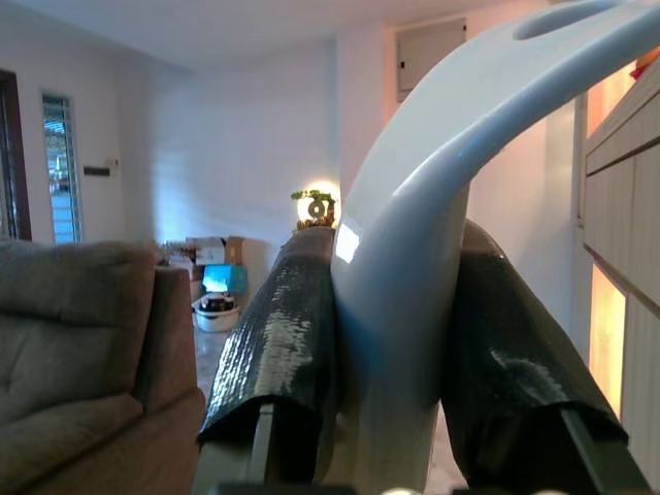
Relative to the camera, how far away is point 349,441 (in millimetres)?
73

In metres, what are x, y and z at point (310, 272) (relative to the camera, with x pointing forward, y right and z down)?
(0.069, -0.003, 0.005)

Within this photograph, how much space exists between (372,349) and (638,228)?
113.3 centimetres

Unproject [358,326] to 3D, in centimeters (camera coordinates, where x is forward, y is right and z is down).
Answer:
(6.6, 0.4, 1.4)

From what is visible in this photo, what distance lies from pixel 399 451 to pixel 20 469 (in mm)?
1054

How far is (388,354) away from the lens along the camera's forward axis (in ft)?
0.22

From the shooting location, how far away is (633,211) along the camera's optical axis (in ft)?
3.27

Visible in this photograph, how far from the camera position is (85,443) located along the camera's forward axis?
89.9cm

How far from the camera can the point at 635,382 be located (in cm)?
92.0

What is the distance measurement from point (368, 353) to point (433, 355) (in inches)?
0.46

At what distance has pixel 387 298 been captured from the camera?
2.51 inches

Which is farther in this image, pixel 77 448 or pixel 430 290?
pixel 77 448

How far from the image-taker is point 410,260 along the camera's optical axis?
0.201 ft

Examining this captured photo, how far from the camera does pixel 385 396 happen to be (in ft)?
0.23

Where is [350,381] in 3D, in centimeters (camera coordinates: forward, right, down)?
(7.0, 0.3, 2.4)

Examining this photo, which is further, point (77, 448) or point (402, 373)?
point (77, 448)

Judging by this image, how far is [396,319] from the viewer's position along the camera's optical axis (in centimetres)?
6.5

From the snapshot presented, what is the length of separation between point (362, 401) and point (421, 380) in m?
0.01

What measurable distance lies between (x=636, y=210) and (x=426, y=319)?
3.745 ft
